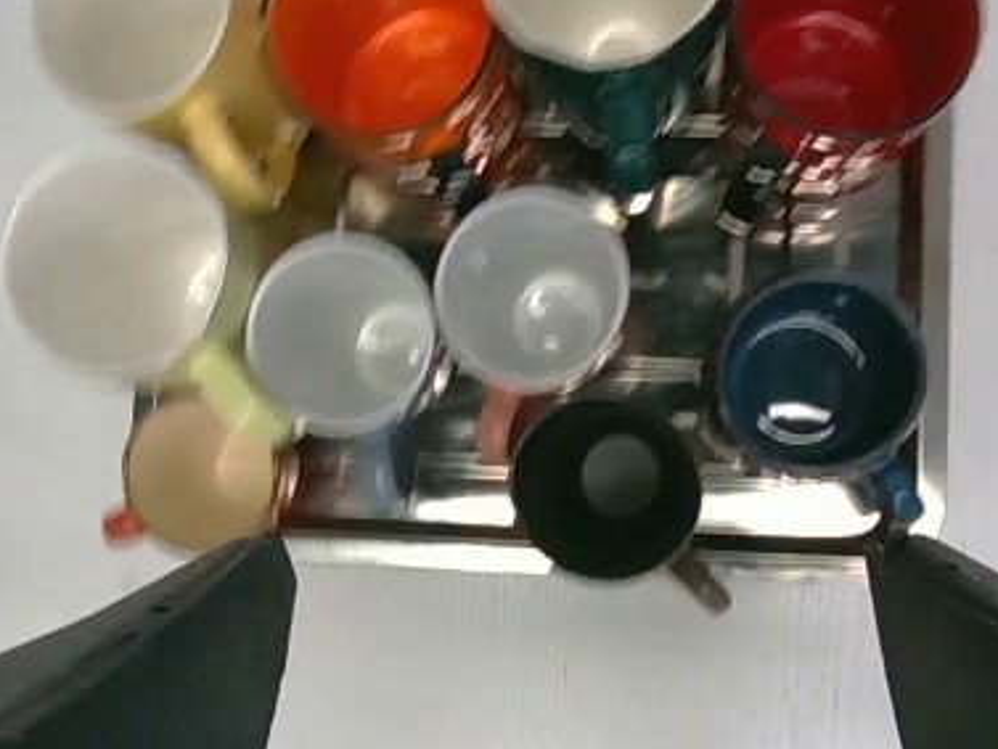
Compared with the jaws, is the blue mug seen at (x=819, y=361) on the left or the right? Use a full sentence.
With the gripper as reference, the blue mug seen at (x=819, y=361) sits to the right.
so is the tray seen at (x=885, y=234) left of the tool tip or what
No.
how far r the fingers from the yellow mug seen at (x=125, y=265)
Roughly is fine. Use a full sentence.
Distance from the claw tips to the yellow mug seen at (x=125, y=265) is estimated at 280 mm.
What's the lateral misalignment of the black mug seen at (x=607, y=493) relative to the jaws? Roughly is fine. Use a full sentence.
To line the gripper up with the black mug seen at (x=607, y=493), it needs to move 8 mm right.
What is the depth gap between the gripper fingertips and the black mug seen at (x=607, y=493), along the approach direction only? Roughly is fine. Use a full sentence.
To be level with the black mug seen at (x=607, y=493), the gripper must still advance 171 mm.
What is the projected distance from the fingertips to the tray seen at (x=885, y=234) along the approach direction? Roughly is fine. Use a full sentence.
Looking down the gripper's axis, the fingertips are behind the tray seen at (x=885, y=234) by 255 mm.
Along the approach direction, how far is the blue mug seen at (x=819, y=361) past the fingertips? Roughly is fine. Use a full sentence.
Depth-wise, along the approach, the blue mug seen at (x=819, y=361) lies in front of the fingers by 210 mm.
